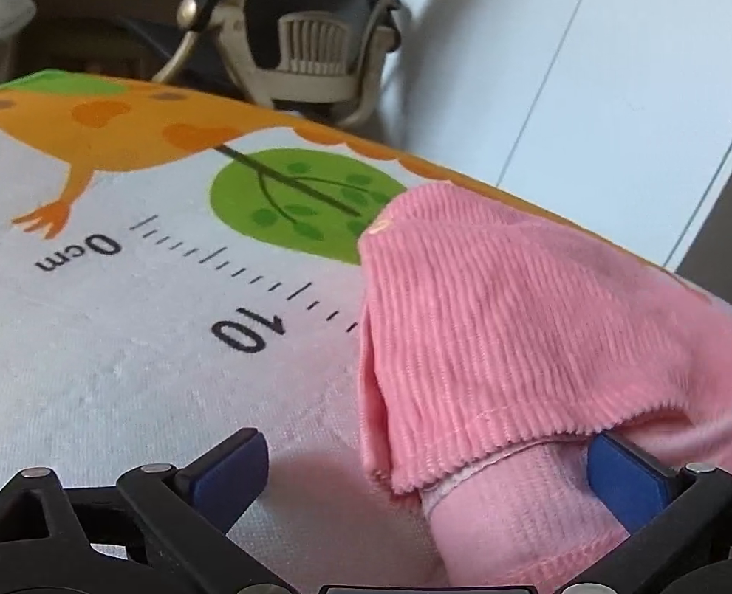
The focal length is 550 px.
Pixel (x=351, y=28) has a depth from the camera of 1034 millimeters.
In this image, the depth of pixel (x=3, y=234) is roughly 232 millimeters.
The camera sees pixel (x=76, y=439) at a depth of 148 millimeters.
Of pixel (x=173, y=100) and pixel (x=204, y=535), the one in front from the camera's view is pixel (x=204, y=535).
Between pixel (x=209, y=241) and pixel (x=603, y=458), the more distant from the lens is pixel (x=209, y=241).
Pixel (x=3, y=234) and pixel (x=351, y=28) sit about 964 millimeters from each other.
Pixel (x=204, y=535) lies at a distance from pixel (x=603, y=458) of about 97 millimeters.
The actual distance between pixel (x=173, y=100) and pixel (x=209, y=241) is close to 208 millimeters.
